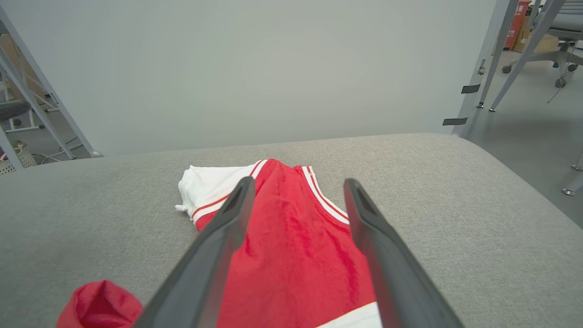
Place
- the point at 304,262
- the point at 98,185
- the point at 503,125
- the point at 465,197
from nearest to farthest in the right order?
the point at 304,262
the point at 465,197
the point at 98,185
the point at 503,125

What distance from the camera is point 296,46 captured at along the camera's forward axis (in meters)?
0.535

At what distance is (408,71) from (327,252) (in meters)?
0.531

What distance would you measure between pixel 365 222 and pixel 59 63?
885 mm

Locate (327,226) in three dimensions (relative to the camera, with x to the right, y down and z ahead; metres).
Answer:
(0.042, 0.072, 0.254)

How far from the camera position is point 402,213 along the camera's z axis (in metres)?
0.277

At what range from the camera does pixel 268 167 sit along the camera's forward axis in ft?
1.114

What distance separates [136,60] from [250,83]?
301 millimetres

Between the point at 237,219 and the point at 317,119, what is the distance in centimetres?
58.7

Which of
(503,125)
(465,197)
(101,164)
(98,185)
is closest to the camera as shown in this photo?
(465,197)

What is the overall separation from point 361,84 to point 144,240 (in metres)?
0.568

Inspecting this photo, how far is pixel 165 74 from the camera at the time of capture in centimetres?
58.9

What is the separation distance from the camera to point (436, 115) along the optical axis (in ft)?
2.054

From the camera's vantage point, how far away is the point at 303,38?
1.721 ft

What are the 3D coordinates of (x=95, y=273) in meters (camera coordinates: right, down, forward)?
(-0.219, 0.123, 0.241)

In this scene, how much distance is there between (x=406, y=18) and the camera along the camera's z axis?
492 mm

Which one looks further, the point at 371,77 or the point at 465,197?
the point at 371,77

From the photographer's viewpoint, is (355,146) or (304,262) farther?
(355,146)

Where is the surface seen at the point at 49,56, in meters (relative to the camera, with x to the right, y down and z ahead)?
(-0.660, -0.293, 0.571)

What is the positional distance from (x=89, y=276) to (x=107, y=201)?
5.24 inches

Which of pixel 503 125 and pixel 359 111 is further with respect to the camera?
pixel 503 125

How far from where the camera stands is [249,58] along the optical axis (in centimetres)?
55.6

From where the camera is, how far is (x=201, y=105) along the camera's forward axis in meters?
0.636
